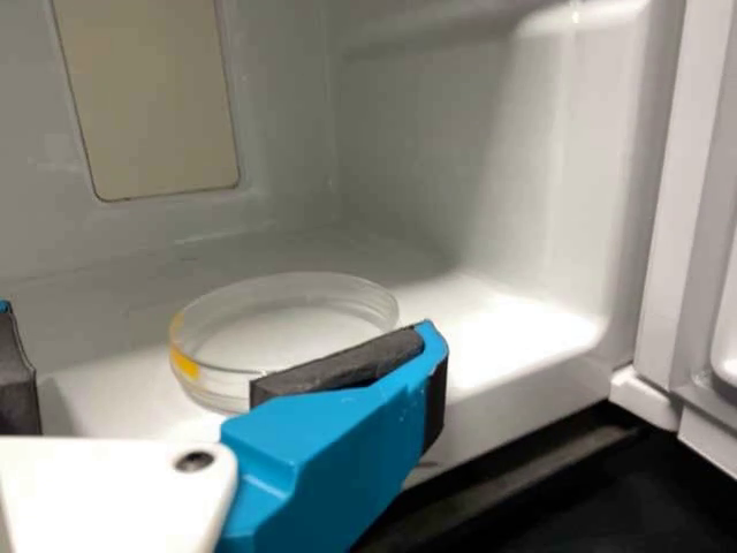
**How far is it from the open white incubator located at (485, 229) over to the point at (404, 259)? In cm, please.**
7.6 cm

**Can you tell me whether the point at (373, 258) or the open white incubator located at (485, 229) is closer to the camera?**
the open white incubator located at (485, 229)

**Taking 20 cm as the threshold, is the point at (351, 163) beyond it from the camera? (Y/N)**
Y

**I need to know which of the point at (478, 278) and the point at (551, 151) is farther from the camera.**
the point at (478, 278)

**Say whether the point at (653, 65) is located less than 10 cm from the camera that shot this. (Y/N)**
N

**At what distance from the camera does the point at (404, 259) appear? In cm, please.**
35.8 cm

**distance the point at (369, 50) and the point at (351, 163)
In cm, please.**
9.0 cm

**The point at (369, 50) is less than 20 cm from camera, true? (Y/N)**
N

